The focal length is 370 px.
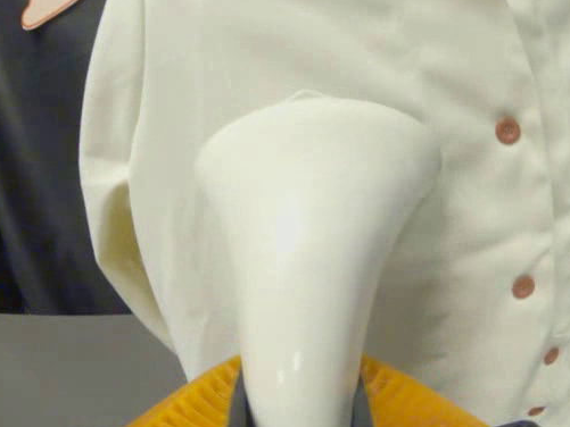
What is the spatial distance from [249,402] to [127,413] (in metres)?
0.209

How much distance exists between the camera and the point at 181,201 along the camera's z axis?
17.4cm

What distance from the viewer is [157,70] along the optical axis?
16.5 cm

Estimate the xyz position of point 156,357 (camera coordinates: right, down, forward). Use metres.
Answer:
(-0.124, 0.158, 0.317)

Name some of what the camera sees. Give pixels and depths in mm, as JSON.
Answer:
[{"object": "garment steamer", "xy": [306, 257], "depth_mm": 110}, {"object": "shirt", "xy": [475, 189], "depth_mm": 160}, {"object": "grey bench", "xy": [22, 382], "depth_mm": 273}]

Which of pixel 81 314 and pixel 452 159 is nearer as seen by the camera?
pixel 452 159

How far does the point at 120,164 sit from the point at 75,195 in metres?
0.459

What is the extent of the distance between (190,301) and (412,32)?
0.612 feet

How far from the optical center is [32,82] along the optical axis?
1.554 ft

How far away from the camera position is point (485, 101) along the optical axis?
15.0cm

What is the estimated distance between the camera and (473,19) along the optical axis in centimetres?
13.9

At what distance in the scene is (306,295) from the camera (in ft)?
0.353

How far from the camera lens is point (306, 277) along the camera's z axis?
4.28 inches

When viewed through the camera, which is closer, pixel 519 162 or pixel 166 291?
pixel 519 162

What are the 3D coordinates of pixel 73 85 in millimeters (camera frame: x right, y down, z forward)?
(-330, -222, 478)

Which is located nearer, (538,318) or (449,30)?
(449,30)

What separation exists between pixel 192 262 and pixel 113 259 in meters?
0.053

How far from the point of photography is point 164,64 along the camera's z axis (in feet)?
0.537
